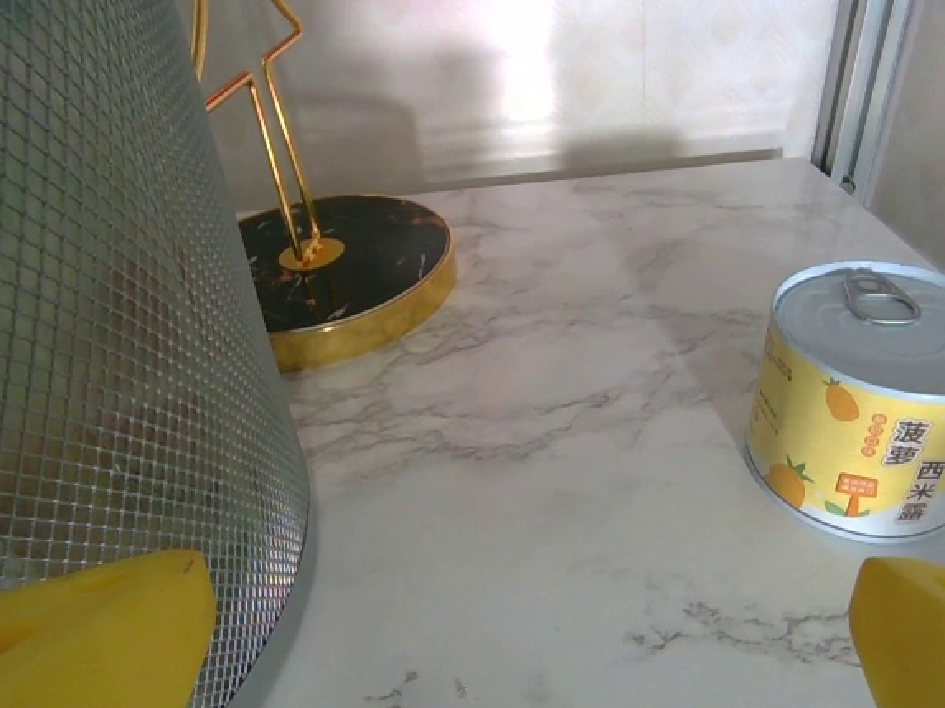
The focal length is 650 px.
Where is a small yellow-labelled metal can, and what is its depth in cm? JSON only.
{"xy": [883, 400], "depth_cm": 17.9}
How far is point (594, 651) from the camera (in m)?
0.19
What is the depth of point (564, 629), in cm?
19.3
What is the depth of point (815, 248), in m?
0.36
